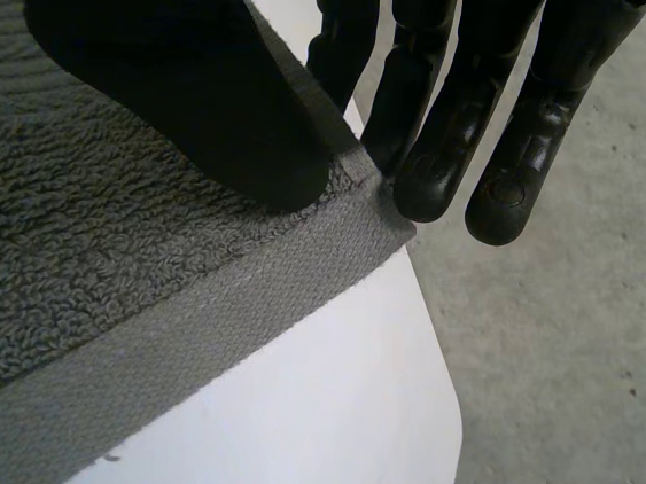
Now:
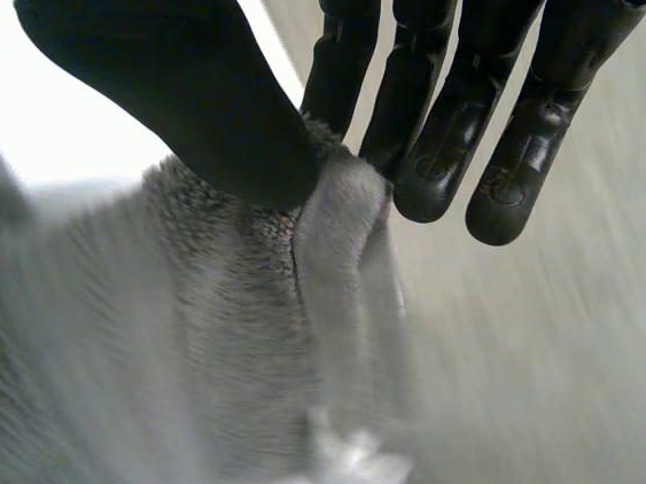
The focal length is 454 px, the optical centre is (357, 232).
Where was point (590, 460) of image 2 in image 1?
out of view
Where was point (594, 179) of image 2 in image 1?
out of view
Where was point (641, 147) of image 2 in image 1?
out of view
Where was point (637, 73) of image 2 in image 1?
out of view
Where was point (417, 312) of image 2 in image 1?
[475, 436]
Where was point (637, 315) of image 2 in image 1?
out of view
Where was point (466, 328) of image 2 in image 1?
[532, 464]
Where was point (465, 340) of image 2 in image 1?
[529, 477]
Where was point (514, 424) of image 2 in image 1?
out of view
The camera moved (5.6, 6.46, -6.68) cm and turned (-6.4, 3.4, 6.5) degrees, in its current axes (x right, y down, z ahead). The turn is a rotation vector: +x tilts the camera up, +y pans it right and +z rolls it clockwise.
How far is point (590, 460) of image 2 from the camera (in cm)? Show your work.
In image 1: out of view, so can't triangulate
Depth ≈ 73.5 cm
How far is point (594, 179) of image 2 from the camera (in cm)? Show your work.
In image 1: out of view, so can't triangulate
Depth ≈ 58.8 cm
